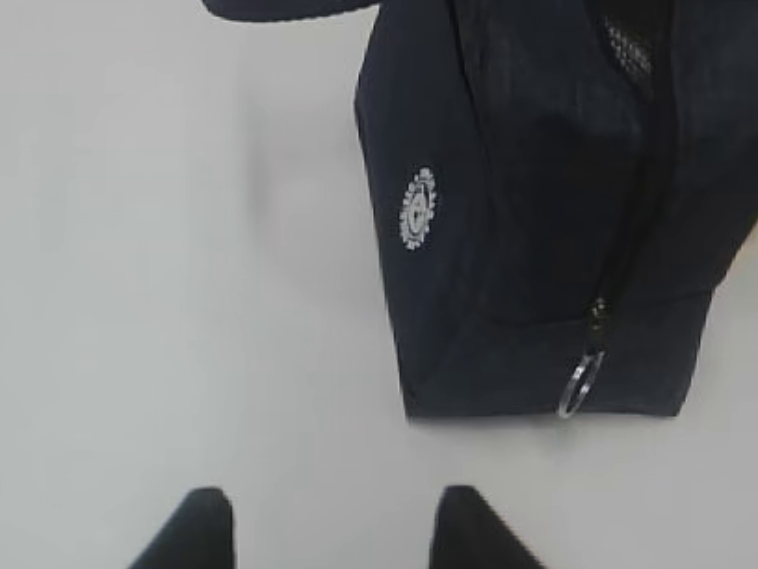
Would rotating the camera to the left push the bag near (588, 99) further from the centre of view? yes
Suppose the left side of the image were blacked out. Would the part of the bag near (588, 99) be hidden? no
